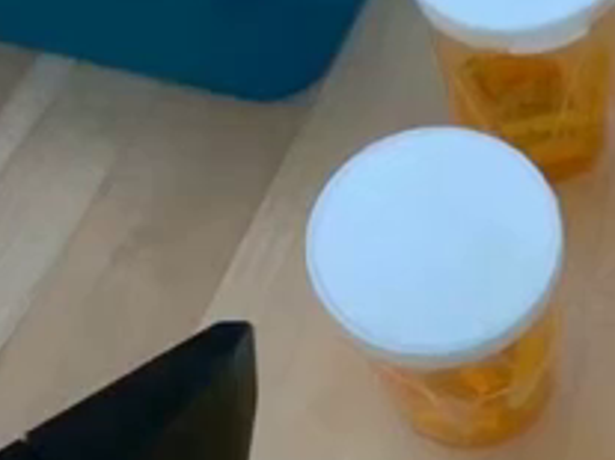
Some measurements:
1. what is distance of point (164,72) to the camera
Approximately 28.3 cm.
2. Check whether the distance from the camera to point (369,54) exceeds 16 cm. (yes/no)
Yes.
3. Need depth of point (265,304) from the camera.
Approximately 24.6 cm.
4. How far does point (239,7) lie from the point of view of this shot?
Approximately 23.5 cm.
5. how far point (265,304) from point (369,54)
Approximately 8.2 cm.
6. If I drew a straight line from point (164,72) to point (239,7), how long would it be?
Approximately 5.5 cm.
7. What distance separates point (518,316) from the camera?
Approximately 15.7 cm.
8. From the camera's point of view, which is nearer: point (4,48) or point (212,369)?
Point (212,369).
